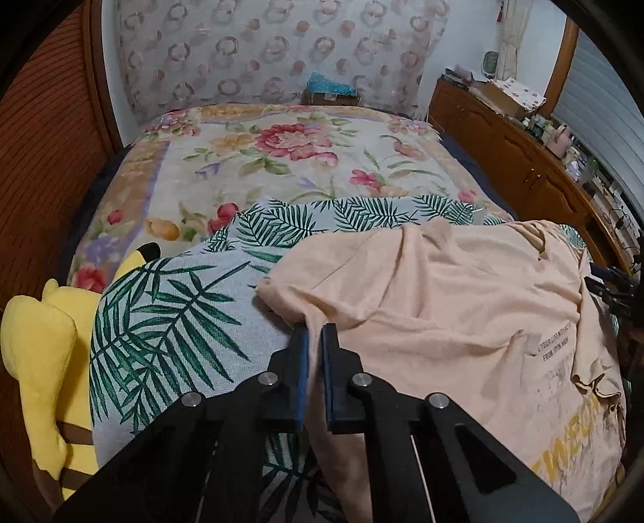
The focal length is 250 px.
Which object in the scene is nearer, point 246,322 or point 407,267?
point 246,322

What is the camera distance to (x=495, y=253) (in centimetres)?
18.1

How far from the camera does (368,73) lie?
124.3 cm

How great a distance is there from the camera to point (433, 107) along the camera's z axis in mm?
1466

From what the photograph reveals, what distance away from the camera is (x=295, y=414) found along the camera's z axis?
66 mm

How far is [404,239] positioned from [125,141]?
199.1 centimetres

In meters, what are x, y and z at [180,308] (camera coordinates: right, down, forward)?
(-0.075, 0.021, 0.122)

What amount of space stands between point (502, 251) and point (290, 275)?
19.6 centimetres

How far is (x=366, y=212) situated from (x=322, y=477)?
1.593 feet

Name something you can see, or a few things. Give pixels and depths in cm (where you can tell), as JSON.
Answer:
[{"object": "yellow plush", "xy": [35, 353]}, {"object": "palm-leaf sheet", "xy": [161, 321], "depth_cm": 11.6}, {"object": "shirt", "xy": [463, 305], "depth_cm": 14.2}]

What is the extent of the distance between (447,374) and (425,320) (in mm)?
36

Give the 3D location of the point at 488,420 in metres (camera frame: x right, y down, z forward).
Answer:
(0.105, 0.092, 0.103)

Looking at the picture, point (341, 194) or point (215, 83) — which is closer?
point (341, 194)

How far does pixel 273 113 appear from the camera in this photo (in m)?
0.83

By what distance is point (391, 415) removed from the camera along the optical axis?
0.06 metres

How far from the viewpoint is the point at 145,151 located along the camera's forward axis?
56.2 centimetres

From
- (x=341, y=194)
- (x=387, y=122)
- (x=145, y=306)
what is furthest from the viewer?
(x=387, y=122)

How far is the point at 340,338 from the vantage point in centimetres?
12.0
